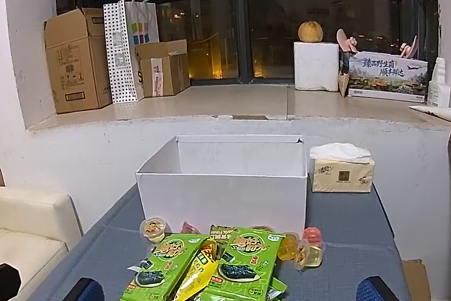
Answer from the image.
<question>If you covered the right half of this photo with your hand, would most of the green pack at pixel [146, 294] still be visible? Answer in JSON.</question>
<answer>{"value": "yes"}</answer>
<question>If the green pack were knocked straight sideways toward the farther of the photo's left and right edges, which edge would it head for, right or left? Answer in JSON.</question>
<answer>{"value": "right"}</answer>
